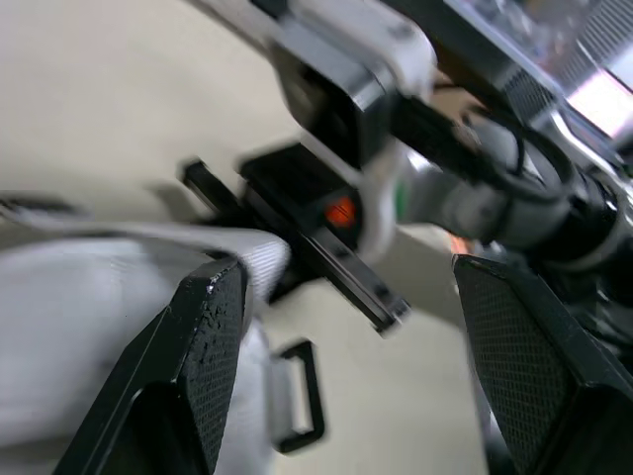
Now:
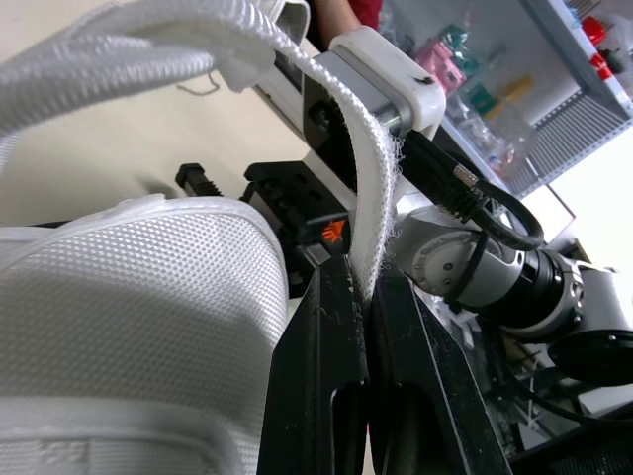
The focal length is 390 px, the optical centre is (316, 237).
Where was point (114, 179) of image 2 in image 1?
[119, 192]
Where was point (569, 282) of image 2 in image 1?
[623, 207]
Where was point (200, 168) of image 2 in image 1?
[200, 162]
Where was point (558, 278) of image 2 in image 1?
[611, 204]
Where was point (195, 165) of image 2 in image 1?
[194, 160]
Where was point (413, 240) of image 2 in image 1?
[437, 196]
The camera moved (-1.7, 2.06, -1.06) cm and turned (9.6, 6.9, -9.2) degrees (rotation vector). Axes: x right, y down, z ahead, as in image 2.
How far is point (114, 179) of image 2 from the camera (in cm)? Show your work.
Match in image 1: (119, 192)
Lens distortion: small
Corrected for the turn = (119, 192) rotated by (-9.6, -6.9, 9.2) degrees = (64, 220)
Parallax in x = 64 - 114 = -50 px
Pixels from centre = 64 - 316 = -252 px
Depth = (focal length * move right - pixels from centre * move ahead) / parallax = (390 * (-1.7) - (-252) * (-1.06)) / (-50) = (-663 - 267.12) / (-50) = -930.12 / (-50) = 18.6 cm
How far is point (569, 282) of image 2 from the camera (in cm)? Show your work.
Match in image 1: (623, 207)
Lens distortion: too large to triangulate
Depth: about 25.5 cm
